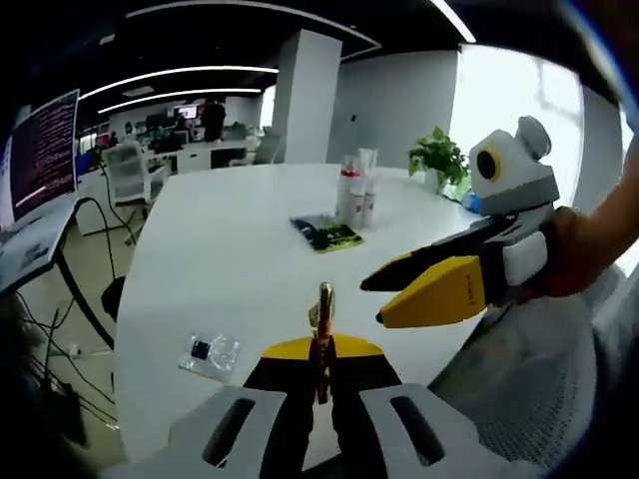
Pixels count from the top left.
At what distance from the camera does the white table seen at (230, 249) appear in millimetres?
Looks like 370 millimeters.

Tell which is farther away: the thin golden sachet seen at (324, 319) or the potted plant seen at (439, 160).
That's the potted plant.

Check: the surface at (474, 364) nearer than 90 millimeters to camera? (Y/N)
N.

What is the distance between the camera and the flat green packet seen at (327, 235) in millimetres?
Roughly 450 millimeters.

does the surface at (437, 288) exceed 57 millimeters in distance from the camera
(Y/N)
Y.

i need the depth for the surface at (212, 137)
In millimetres, please.
Approximately 2971 millimeters.

The surface at (189, 315) is how far from the camera in millimetres?
Looks like 226 millimeters.

camera to the surface at (439, 234) distance pls
In millimetres, please.
Estimated at 547 millimeters.

